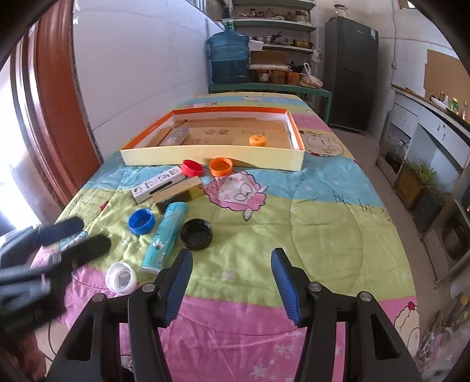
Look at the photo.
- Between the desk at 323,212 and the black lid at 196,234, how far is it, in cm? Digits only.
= 14.1
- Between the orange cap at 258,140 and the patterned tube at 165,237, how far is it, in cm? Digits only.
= 21.4
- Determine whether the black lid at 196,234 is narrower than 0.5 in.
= no
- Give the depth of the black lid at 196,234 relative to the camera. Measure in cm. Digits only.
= 16.8
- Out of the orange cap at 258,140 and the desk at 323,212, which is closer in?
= desk
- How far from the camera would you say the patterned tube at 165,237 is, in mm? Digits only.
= 160
